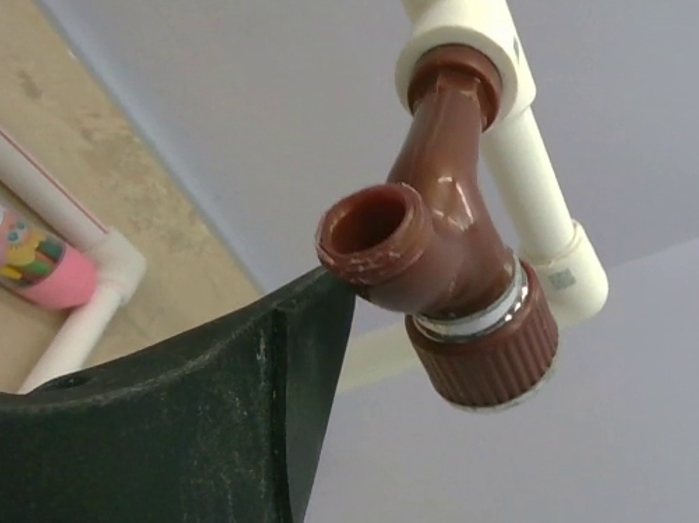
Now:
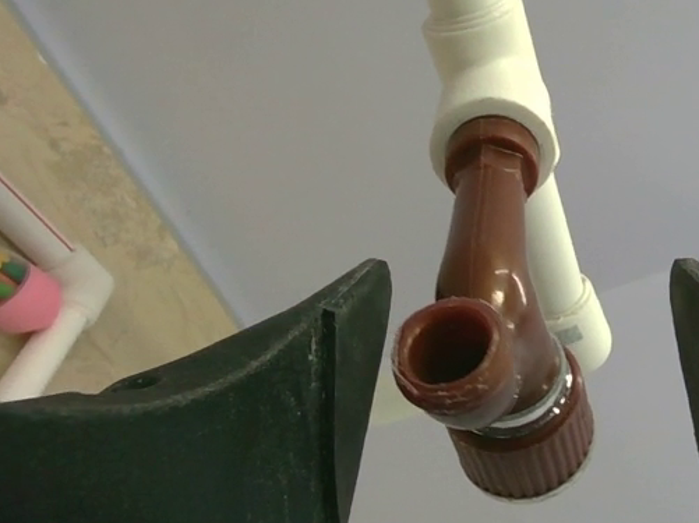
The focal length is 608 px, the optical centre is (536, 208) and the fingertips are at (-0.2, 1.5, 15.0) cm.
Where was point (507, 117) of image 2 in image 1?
[465, 45]
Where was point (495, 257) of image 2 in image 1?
[441, 166]
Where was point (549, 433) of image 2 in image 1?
[503, 338]
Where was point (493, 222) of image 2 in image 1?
[442, 136]
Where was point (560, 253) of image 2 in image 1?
[546, 195]
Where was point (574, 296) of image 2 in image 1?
[564, 240]
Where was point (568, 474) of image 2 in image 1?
[530, 383]
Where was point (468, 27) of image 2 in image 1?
out of view
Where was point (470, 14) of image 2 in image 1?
out of view
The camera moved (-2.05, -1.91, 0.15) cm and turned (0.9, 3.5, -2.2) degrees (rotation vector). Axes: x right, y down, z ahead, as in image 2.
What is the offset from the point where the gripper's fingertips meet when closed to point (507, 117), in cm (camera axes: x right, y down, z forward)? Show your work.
In image 1: (465, 45)
Lens distortion: small
Corrected for the turn = (465, 45) rotated by (-0.9, -3.5, 2.2) degrees = (434, 50)
Parallax in x = 434 − 507 = -73 px
Pixels from centre = 434 − 536 = -102 px
Depth = (focal length × move right − pixels from centre × move ahead) / parallax = (608 × (-2.05) − (-102) × 0.15) / (-73) = (-1246.4 − (-15.3)) / (-73) = -1231.1 / (-73) = 16.9 cm
Right of the camera = (x − centre x) × depth / focal length = (507 − 536) × 16.9 / 608 = -0.8 cm
Down from the camera = (y − centre y) × depth / focal length = (117 − 208) × 16.9 / 608 = -2.5 cm
From the fingertips = (right, down, depth) − fingertips = (-0.8, -2.5, 16.9) − (-0.2, 1.5, 15.0) = (-0.6, -4.0, 1.9) cm
Is that point where the fingertips would close? no
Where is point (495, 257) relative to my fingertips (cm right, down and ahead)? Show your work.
In image 1: (441, 166)
Lens distortion: small
Corrected for the turn = (441, 166) rotated by (-0.9, -3.5, 2.2) degrees = (404, 171)
Parallax in x = 404 − 495 = -91 px
Pixels from centre = 404 − 536 = -132 px
Depth = (focal length × move right − pixels from centre × move ahead) / parallax = (608 × (-2.05) − (-132) × 0.15) / (-91) = (-1246.4 − (-19.8)) / (-91) = -1226.6 / (-91) = 13.5 cm
Right of the camera = (x − centre x) × depth / focal length = (495 − 536) × 13.5 / 608 = -0.9 cm
Down from the camera = (y − centre y) × depth / focal length = (257 − 208) × 13.5 / 608 = 1.1 cm
From the fingertips = (right, down, depth) − fingertips = (-0.9, 1.1, 13.5) − (-0.2, 1.5, 15.0) = (-0.7, -0.4, -1.5) cm
Is that point where the fingertips would close? maybe
